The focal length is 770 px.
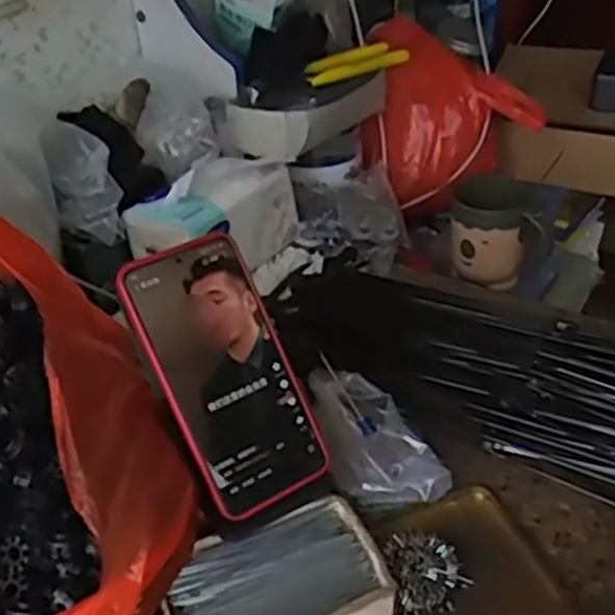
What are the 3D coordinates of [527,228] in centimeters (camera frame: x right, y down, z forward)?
(22.8, -8.1, 79.6)

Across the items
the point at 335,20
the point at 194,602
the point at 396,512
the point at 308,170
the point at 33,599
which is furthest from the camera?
the point at 335,20

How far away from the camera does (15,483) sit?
0.43 m

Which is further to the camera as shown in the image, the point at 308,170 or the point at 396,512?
the point at 308,170

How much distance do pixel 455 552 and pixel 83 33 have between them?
2.079 feet

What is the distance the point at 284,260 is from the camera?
0.78 m

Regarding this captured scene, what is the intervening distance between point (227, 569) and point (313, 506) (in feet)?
0.23

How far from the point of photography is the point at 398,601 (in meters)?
0.45

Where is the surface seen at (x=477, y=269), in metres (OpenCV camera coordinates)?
(0.186, -0.041, 0.840)

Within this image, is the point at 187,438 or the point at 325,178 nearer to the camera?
the point at 187,438

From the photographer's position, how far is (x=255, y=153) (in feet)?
2.69

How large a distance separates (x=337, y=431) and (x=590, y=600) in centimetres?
19.6

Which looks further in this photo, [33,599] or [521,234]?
[521,234]

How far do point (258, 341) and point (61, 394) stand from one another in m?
0.12

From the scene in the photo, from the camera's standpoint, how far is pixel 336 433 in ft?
1.77

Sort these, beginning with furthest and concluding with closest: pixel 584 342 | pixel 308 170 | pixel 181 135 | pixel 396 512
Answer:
pixel 308 170, pixel 181 135, pixel 584 342, pixel 396 512

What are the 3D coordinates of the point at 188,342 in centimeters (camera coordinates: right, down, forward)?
(-7.1, 2.1, 46.0)

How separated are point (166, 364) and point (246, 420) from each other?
0.195 ft

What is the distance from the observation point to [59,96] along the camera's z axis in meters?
0.81

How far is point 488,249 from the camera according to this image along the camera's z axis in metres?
0.82

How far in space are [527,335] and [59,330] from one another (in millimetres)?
366

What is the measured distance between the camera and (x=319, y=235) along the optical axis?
806 millimetres

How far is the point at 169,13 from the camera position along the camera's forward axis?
829 mm
